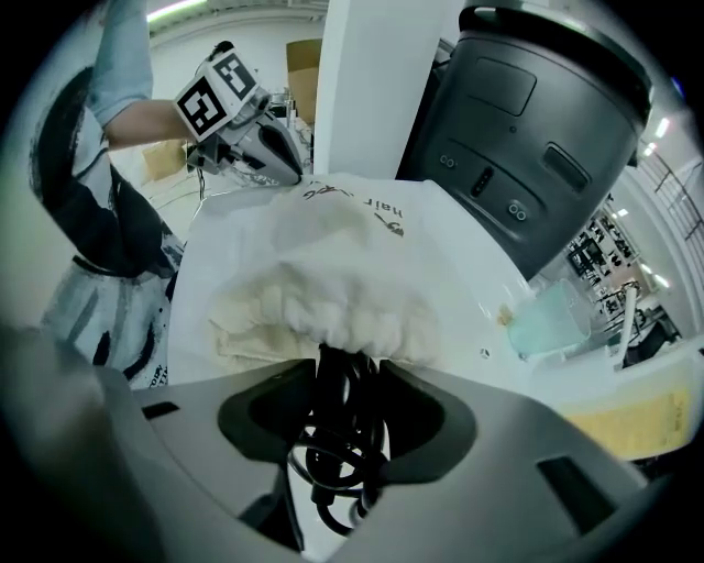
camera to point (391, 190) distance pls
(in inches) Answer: 11.6
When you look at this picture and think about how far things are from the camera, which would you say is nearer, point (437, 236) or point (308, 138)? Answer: point (437, 236)
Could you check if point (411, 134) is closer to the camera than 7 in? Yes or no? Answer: No
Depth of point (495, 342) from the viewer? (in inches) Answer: 7.2
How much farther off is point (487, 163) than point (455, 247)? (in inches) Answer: 1.6
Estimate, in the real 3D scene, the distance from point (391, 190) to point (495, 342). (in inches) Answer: 12.2
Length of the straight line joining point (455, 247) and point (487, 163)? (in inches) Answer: 11.4
